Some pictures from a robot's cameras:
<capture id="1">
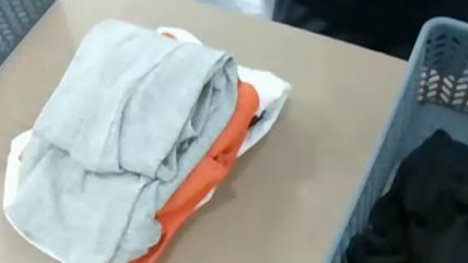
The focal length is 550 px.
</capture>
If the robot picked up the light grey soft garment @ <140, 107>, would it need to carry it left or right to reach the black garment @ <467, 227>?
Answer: right
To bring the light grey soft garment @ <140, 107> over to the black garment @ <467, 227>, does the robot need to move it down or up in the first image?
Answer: down
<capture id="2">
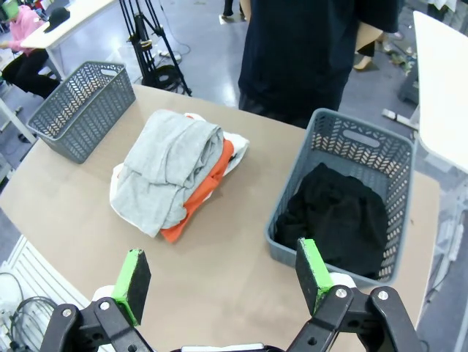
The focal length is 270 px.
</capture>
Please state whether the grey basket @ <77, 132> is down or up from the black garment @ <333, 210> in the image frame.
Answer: up
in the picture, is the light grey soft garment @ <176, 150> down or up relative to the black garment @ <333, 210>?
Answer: up
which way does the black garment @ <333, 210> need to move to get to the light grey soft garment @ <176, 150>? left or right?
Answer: left
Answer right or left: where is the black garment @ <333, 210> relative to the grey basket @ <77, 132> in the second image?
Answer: right
